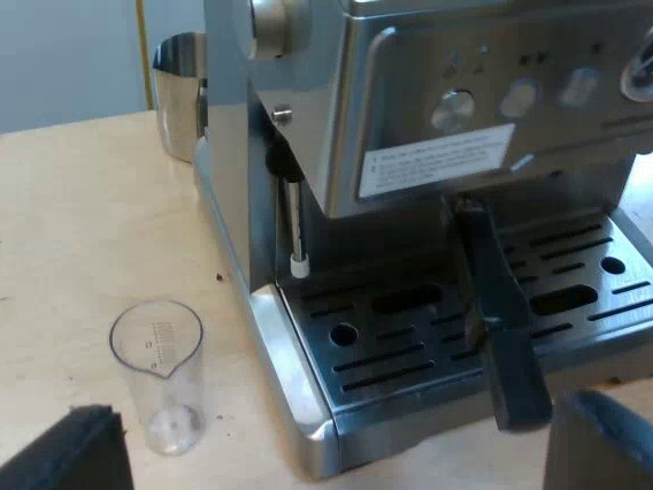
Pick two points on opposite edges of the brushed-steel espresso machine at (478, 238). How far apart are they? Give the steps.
True span ≈ 33.1 cm
Edges: (222, 238), (643, 238)
Span in pixels = 643 - 222 = 421 px
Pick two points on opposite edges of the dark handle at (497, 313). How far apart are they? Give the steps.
True span ≈ 2.8 cm
Edges: (466, 321), (528, 307)
Span in pixels = sqrt((528 - 466)^2 + (321 - 307)^2) = 64 px
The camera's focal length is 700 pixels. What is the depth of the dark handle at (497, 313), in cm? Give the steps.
Distance = focal length * true span / span in pixels = 700 * 2.8 / 64 = 30.6 cm
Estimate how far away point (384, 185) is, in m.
0.299
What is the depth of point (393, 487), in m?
0.469
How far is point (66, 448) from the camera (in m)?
0.098
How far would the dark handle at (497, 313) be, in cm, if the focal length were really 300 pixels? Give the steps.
Distance = focal length * true span / span in pixels = 300 * 2.8 / 64 = 13.1 cm
